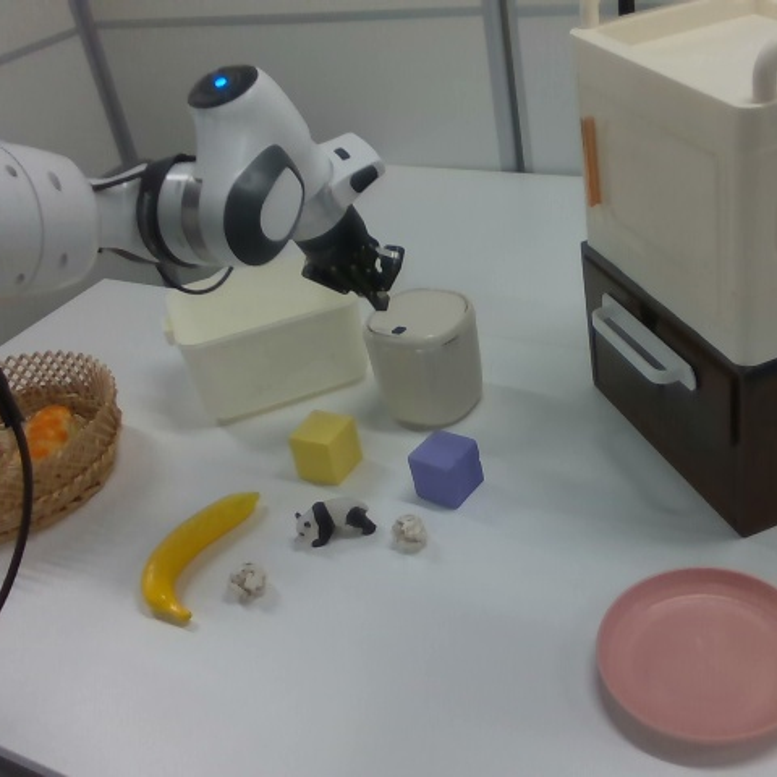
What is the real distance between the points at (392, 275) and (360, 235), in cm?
6.9
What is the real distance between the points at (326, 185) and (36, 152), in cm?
33.4
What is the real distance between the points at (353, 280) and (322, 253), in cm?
8.7
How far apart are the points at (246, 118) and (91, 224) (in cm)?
22.5
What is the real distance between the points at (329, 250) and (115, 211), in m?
0.227
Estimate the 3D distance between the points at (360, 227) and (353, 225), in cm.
1.2
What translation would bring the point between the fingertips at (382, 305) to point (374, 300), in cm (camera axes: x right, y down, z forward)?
-0.7, -0.4, -2.6
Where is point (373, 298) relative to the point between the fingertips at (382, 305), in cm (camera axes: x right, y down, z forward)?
-0.8, -0.5, -2.9
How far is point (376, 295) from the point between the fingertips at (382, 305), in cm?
3.2
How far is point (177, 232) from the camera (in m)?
0.893
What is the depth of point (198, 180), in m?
0.882
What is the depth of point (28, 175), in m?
0.668
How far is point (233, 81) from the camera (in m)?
0.890
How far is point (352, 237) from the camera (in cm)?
104.9
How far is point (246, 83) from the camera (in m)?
0.885
